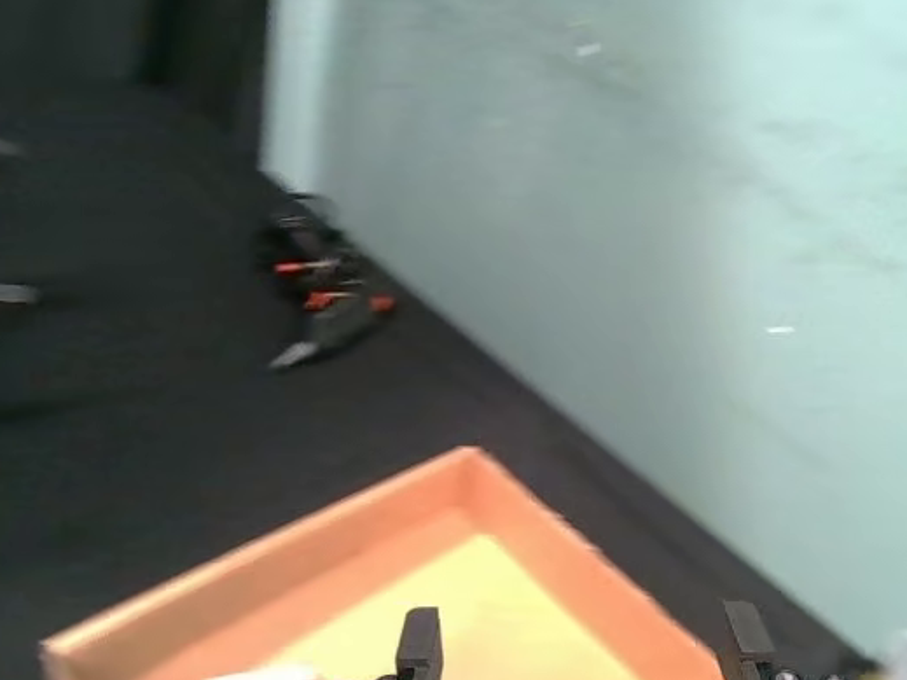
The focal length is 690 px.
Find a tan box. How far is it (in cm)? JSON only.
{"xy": [570, 670], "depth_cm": 32.4}
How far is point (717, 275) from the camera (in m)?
0.685
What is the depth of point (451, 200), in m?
0.889
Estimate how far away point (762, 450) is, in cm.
70.5
